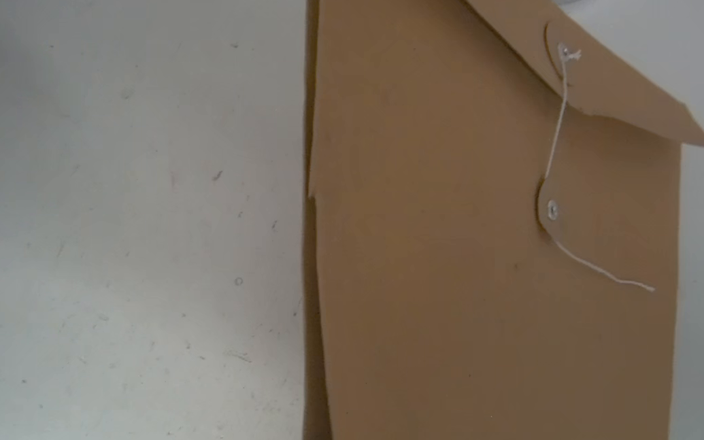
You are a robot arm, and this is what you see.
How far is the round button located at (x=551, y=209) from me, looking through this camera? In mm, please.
234 millimeters
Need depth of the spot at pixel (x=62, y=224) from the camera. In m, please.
0.190 meters
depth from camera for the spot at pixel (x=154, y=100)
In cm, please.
21.4 centimeters
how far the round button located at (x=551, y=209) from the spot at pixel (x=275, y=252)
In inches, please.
5.1 inches
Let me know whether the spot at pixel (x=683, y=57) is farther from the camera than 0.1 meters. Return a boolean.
true
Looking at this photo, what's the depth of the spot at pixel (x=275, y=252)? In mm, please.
217 millimeters
